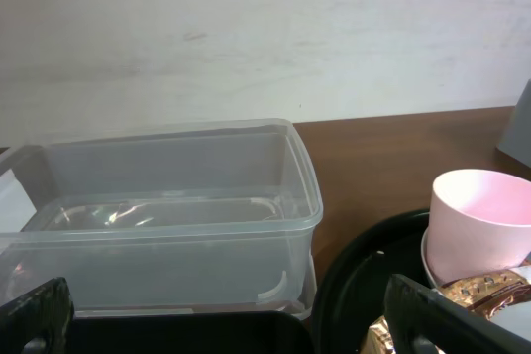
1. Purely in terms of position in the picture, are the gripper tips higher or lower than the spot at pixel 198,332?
In the picture, the gripper tips appear higher than the spot at pixel 198,332.
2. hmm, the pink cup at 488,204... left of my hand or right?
Right!
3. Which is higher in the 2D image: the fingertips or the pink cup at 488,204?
The pink cup at 488,204 is higher in the 2D image.
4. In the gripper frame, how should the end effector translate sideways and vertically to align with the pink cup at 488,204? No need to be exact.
Shift 22 cm to the right and 7 cm down.
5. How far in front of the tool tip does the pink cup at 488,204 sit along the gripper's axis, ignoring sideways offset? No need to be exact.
The pink cup at 488,204 is 16 cm ahead.
